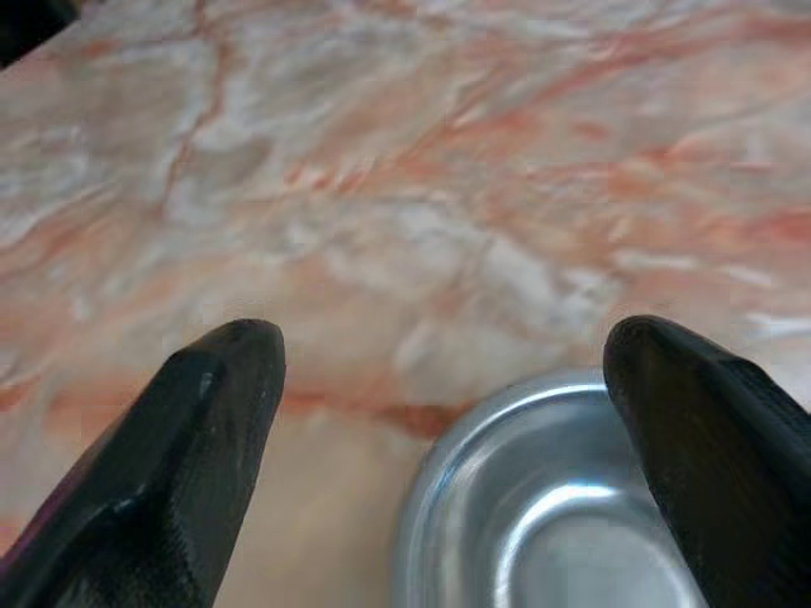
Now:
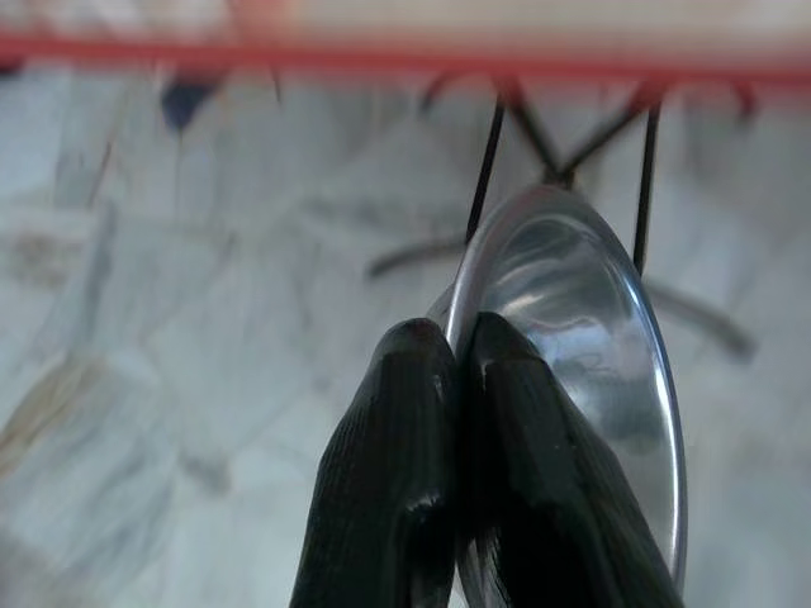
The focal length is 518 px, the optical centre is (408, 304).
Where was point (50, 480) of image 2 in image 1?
out of view
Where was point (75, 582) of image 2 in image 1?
out of view
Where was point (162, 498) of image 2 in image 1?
out of view
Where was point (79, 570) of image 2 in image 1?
out of view
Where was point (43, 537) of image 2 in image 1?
out of view
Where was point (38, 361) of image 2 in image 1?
out of view
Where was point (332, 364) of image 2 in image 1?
out of view
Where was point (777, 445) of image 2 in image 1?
out of view
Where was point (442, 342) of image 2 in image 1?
on the gripper
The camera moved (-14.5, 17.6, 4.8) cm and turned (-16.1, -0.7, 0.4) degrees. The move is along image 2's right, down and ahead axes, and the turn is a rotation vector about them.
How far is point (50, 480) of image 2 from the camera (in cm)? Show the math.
Same point in image 1: out of view, so can't triangulate
Depth: about 94.6 cm
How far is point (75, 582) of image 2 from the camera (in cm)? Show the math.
Same point in image 1: out of view, so can't triangulate
Depth: about 87.6 cm
